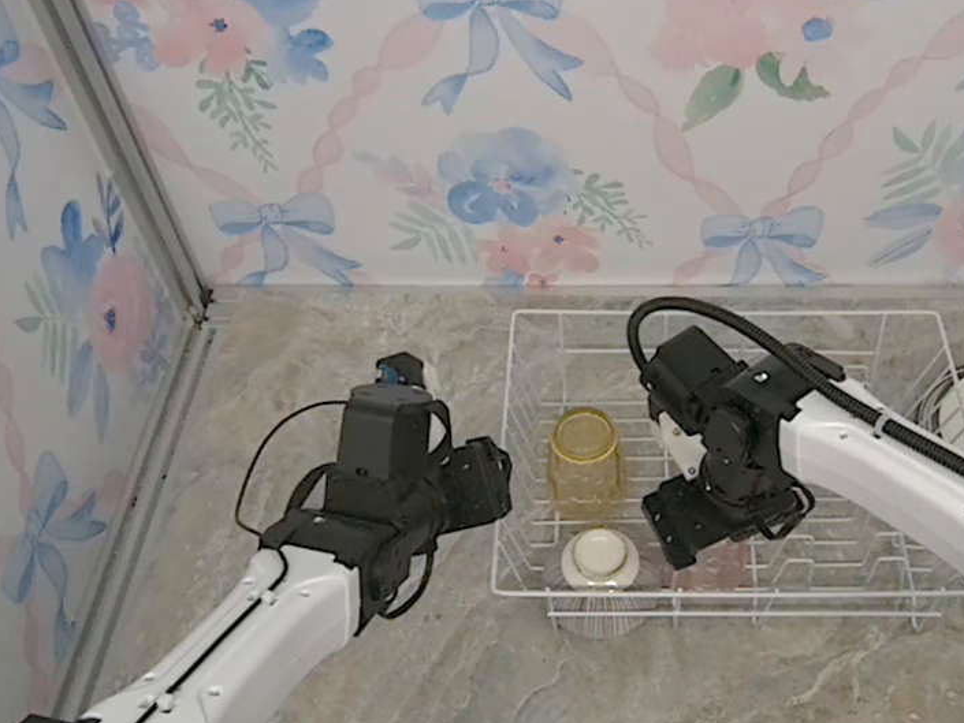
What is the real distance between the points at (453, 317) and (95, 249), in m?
0.38
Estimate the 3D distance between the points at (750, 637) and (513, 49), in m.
0.62
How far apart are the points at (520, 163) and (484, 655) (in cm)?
53.3
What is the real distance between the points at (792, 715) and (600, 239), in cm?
58.8
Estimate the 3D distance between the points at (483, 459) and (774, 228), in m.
0.55
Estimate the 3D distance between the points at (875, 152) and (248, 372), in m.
0.74
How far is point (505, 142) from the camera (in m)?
1.10
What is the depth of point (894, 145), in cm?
111.3
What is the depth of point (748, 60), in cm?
103.5
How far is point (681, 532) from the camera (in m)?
0.83
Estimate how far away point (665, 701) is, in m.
0.91
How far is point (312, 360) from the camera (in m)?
1.16
